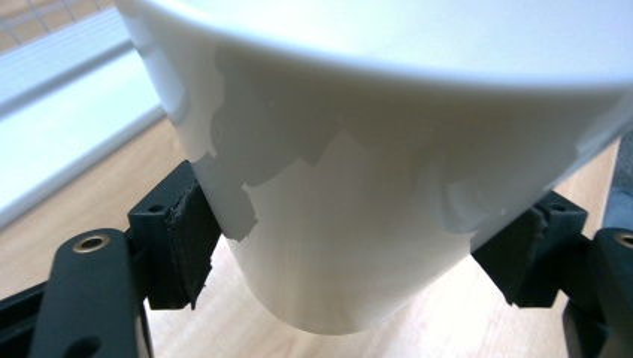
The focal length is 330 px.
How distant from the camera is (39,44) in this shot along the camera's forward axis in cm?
28.1

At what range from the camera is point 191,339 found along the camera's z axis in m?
0.17

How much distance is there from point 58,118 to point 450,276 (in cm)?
28.9

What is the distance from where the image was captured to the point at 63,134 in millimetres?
224

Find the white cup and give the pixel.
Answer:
[359, 217]

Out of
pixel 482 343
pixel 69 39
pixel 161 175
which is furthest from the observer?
pixel 69 39

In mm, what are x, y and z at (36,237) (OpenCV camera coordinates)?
(-170, 36, 195)

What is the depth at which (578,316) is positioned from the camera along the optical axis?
0.221ft

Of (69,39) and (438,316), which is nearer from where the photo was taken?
(438,316)

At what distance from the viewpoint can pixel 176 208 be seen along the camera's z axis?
7.3 cm

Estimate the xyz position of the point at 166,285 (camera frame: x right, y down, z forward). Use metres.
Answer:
(-0.035, 0.025, 0.075)

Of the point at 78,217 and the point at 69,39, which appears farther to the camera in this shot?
the point at 69,39

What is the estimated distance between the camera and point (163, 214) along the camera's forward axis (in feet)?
0.23

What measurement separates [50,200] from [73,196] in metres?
0.01

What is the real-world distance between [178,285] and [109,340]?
2.9cm

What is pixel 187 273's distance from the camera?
0.07m

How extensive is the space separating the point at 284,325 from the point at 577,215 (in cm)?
14.7

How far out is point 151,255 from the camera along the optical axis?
7.2cm
